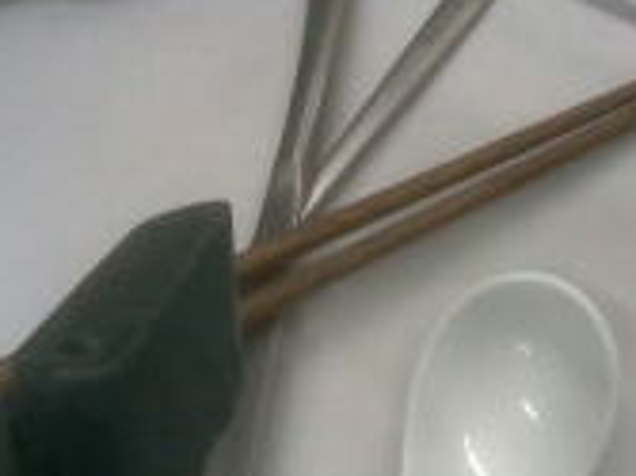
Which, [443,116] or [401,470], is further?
[443,116]

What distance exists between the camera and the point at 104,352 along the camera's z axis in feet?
0.23

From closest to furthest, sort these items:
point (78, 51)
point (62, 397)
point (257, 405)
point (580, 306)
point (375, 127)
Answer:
point (62, 397)
point (580, 306)
point (257, 405)
point (375, 127)
point (78, 51)

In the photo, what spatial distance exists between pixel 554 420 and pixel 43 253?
5.71 inches

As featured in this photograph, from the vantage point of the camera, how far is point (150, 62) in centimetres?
26.4

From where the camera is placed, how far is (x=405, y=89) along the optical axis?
0.761 ft

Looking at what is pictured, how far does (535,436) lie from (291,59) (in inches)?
5.40

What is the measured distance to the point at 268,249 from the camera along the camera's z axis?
19.9cm

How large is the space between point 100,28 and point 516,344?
178 mm

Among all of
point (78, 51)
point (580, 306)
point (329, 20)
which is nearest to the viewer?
point (580, 306)

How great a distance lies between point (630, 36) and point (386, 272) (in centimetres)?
9.9

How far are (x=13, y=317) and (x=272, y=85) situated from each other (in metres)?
0.10

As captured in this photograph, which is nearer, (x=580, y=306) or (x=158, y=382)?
(x=158, y=382)

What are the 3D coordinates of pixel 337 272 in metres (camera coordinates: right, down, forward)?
(0.005, 0.008, 0.197)

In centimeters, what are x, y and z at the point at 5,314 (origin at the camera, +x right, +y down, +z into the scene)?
(-8.1, 2.0, 23.0)

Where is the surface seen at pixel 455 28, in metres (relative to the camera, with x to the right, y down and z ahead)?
(0.041, -0.062, 0.240)

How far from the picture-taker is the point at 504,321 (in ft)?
0.57

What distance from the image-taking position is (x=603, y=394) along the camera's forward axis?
0.16 metres

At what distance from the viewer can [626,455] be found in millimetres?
173

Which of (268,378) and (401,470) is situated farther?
(268,378)

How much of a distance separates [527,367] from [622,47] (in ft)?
0.35

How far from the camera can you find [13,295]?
0.764 feet

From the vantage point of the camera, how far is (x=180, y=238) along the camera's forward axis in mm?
90
